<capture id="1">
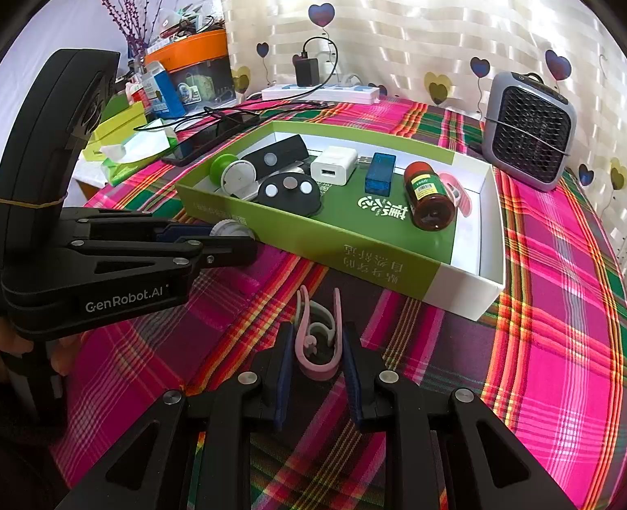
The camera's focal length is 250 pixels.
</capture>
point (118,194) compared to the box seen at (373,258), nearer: The box seen at (373,258).
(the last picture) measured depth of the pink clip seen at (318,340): 4.6 inches.
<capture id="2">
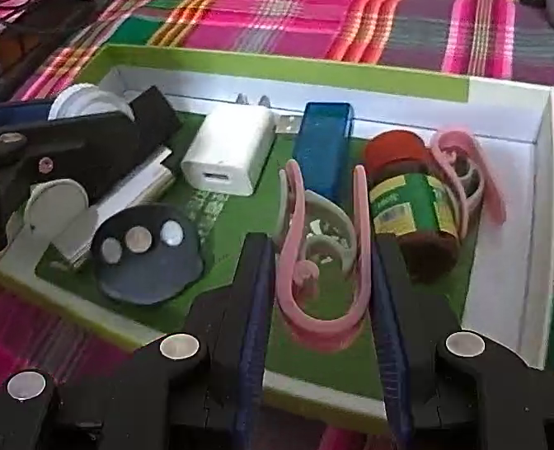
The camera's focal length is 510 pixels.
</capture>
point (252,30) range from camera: 12.0 inches.
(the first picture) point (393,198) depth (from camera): 7.8 inches.
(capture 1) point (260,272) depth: 6.2 inches.
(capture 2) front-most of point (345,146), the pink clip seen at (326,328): The pink clip seen at (326,328).
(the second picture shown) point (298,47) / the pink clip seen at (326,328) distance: 8.7 inches.
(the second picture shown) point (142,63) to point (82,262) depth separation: 2.0 inches.
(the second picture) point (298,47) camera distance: 11.3 inches.
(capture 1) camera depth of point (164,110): 19.4 inches.
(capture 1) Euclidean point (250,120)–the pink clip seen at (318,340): 14.1 inches.
